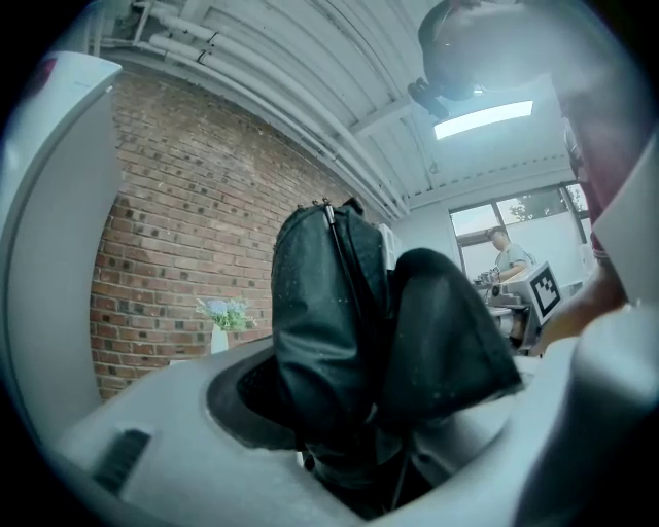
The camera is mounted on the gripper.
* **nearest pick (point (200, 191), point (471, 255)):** Point (200, 191)
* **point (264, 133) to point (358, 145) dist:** 0.89 meters
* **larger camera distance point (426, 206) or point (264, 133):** Point (426, 206)
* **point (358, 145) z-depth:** 1.33 meters
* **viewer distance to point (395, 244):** 2.03 meters
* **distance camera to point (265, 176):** 1.00 meters
